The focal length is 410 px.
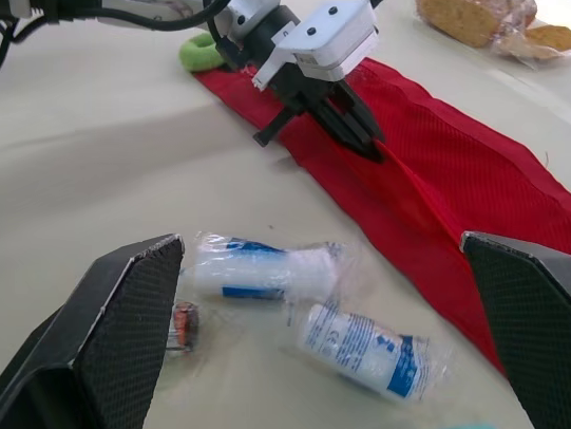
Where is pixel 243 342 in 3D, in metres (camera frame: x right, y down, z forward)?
(-0.024, 0.072, 0.231)

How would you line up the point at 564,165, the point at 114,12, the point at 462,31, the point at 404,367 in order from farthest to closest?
the point at 462,31, the point at 564,165, the point at 114,12, the point at 404,367

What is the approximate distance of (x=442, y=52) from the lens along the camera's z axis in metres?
0.523

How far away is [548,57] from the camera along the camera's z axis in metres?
0.489

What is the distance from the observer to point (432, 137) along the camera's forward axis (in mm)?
363

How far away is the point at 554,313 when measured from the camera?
0.068m

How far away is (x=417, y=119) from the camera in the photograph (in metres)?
0.379

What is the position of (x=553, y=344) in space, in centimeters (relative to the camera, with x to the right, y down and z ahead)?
(4.5, 2.2, 6.8)

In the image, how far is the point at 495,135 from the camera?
0.369 meters

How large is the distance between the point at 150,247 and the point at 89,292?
0.059 ft

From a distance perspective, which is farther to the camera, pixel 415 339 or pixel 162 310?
pixel 415 339

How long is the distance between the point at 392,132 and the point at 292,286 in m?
0.191

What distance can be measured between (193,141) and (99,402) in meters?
0.317

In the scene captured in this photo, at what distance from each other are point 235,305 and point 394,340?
0.094 metres

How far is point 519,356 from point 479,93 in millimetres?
440

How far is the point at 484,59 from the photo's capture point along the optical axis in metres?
0.519

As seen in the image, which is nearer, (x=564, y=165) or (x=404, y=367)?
(x=404, y=367)

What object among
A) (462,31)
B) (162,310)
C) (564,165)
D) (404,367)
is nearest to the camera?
(162,310)

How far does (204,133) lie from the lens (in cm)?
36.7

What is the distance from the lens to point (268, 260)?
0.823 ft

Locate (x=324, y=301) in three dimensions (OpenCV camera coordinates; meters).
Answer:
(0.023, 0.052, 0.248)

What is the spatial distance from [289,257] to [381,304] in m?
0.065

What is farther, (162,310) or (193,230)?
(193,230)
